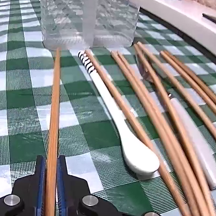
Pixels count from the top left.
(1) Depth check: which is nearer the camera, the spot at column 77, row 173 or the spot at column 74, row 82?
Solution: spot at column 77, row 173
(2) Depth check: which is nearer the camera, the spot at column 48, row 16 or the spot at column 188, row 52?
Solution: spot at column 48, row 16
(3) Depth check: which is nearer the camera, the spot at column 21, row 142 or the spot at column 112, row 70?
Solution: spot at column 21, row 142
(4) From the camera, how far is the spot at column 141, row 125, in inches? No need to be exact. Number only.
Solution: 7
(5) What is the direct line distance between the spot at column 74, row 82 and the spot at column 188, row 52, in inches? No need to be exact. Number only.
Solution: 10
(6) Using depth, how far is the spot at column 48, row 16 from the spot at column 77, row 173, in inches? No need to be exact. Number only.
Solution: 8
